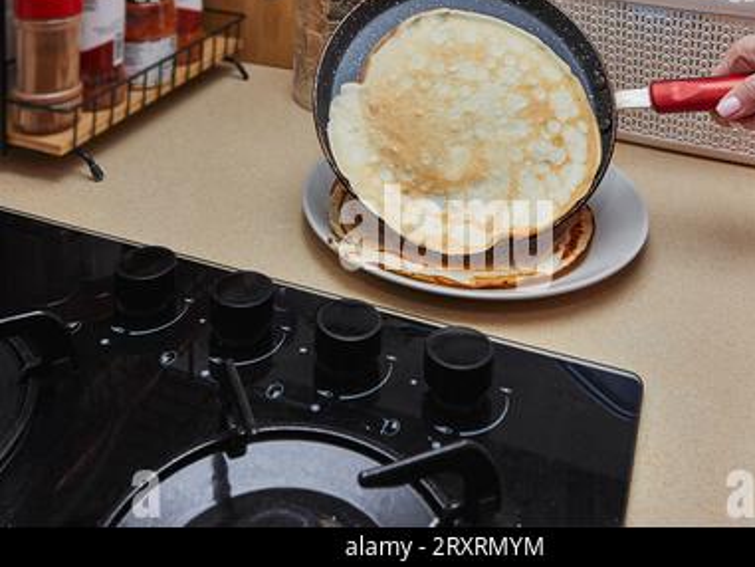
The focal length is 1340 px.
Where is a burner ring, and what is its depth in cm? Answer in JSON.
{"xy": [278, 488], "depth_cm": 78.2}
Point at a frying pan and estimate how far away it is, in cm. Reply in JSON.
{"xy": [512, 12], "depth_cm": 103.7}
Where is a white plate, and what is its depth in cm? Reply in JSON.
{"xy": [585, 274], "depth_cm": 96.5}
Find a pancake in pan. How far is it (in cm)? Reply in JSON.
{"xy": [466, 133], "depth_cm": 101.4}
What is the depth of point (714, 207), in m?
1.09
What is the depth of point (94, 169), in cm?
105.8
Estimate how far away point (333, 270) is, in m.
0.97
